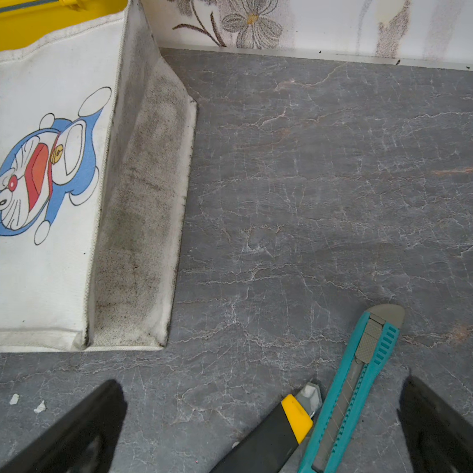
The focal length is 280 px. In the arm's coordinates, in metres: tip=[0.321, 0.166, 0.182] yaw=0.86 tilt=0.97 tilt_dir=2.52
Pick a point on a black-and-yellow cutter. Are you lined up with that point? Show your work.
Black-and-yellow cutter: pixel (254, 460)
Where the gripper would land if it went straight down: (280, 400)
Offset right in the image: about -0.022 m
Offset up in the image: about -0.040 m
Image right, in the arm's axes = (cos(yaw), sin(yaw)) = (cos(0.86), sin(0.86)) = (0.652, 0.758)
Image up, in the arm's axes = (-sin(yaw), cos(yaw)) = (-0.758, 0.652)
Move = offset right * image right + offset up * image up = -0.022 * (0.652, 0.758) + (-0.040) * (-0.758, 0.652) = (0.016, -0.043) m
New position = tip + move = (0.321, 0.166) + (0.016, -0.043) = (0.337, 0.123) m
Length of the move = sqrt(0.016^2 + (-0.043)^2) = 0.046 m
Lined up (within 0.02 m)? 0.046 >= 0.02, so no
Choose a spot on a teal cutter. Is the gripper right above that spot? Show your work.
Teal cutter: pixel (375, 336)
Where the gripper would land if it went straight down: (280, 400)
Offset right in the image: about 0.084 m
Offset up in the image: about 0.047 m
Image right, in the arm's axes = (cos(yaw), sin(yaw)) = (cos(0.86), sin(0.86)) = (0.652, 0.758)
Image up, in the arm's axes = (-sin(yaw), cos(yaw)) = (-0.758, 0.652)
Move = offset right * image right + offset up * image up = 0.084 * (0.652, 0.758) + 0.047 * (-0.758, 0.652) = (0.019, 0.094) m
New position = tip + move = (0.321, 0.166) + (0.019, 0.094) = (0.340, 0.260) m
Length of the move = sqrt(0.019^2 + 0.094^2) = 0.096 m
Lined up (within 0.02 m)? 0.096 >= 0.02, so no
